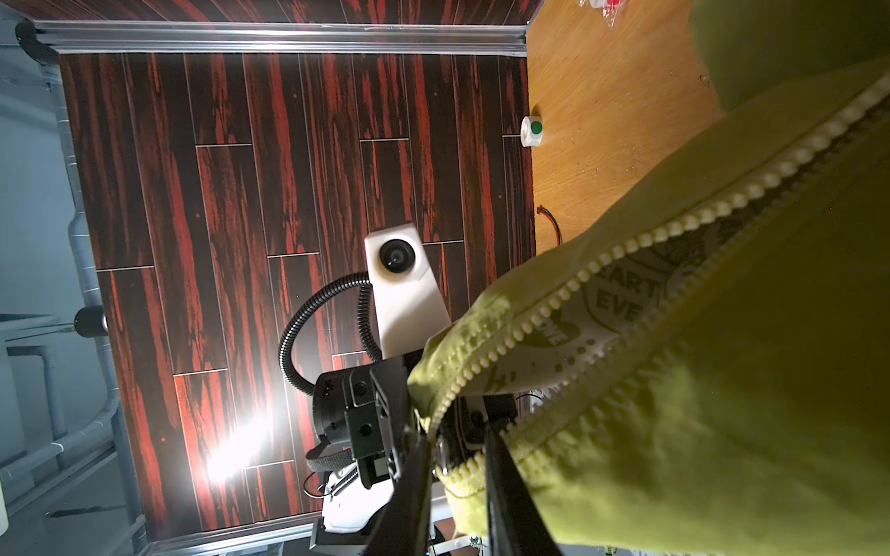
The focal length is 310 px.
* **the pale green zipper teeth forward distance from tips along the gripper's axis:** 1.0 in
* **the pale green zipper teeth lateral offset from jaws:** right 2.7 in
